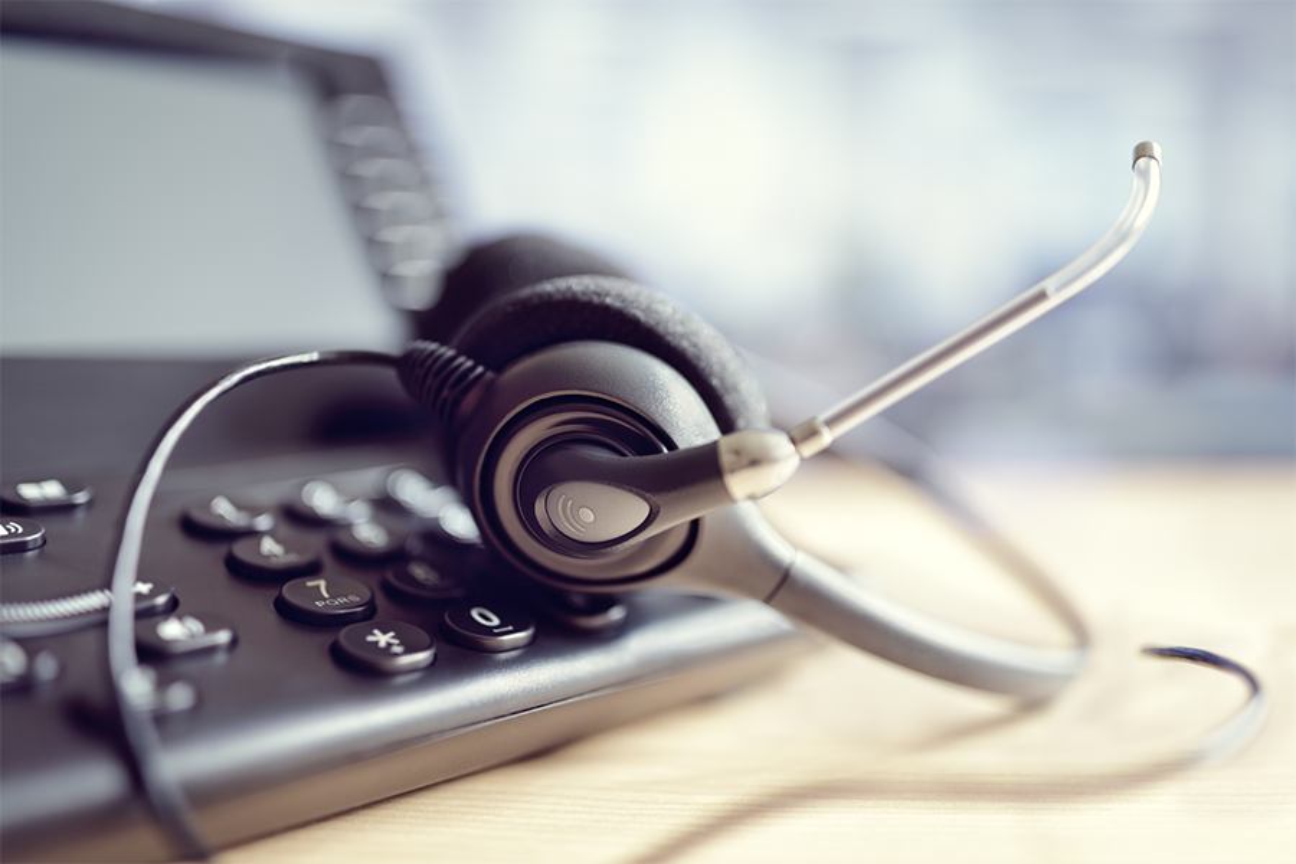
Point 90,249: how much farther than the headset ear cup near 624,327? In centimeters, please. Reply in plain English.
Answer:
Estimated 6.4 cm.
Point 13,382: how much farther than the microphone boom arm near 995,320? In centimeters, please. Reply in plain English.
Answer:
Estimated 6.8 cm.
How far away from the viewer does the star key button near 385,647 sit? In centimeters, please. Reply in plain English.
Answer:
The depth is 27.5 cm.
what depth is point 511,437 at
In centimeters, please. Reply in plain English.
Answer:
Depth: 29.2 cm.
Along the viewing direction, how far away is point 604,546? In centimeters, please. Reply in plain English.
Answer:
Roughly 28.8 cm from the viewpoint.
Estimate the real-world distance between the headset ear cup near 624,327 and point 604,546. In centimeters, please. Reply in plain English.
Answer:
3.6 cm
